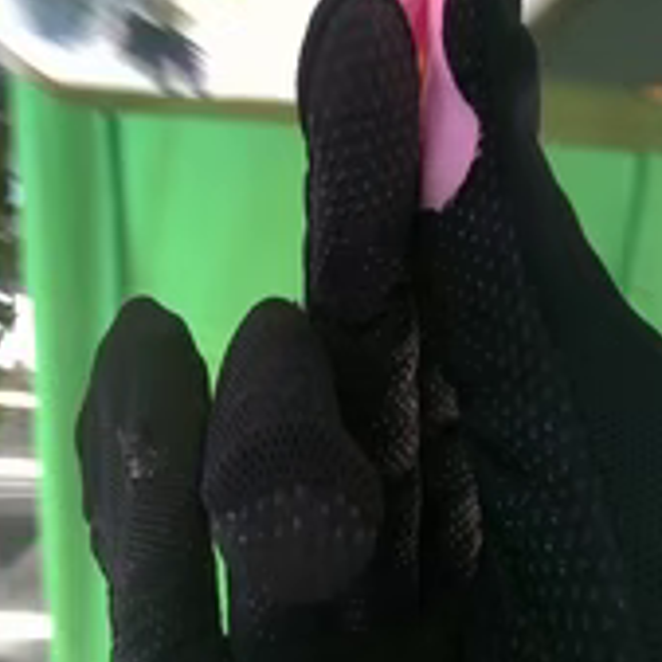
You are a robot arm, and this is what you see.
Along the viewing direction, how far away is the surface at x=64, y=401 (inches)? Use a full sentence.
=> In this image, the depth of the surface at x=64, y=401 is roughly 46.1 inches.
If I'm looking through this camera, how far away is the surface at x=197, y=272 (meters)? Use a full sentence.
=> Measured from the camera, the surface at x=197, y=272 is 1.207 meters away.
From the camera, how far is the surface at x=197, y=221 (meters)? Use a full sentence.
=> In this image, the depth of the surface at x=197, y=221 is roughly 1.194 meters.
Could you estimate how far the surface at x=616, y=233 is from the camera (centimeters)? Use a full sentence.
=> The z-distance from the camera to the surface at x=616, y=233 is 110.9 centimeters.
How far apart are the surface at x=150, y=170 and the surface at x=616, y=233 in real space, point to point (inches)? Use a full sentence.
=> The 3D distance between the surface at x=150, y=170 and the surface at x=616, y=233 comes to 47.6 inches.
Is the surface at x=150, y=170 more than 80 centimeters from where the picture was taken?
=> yes
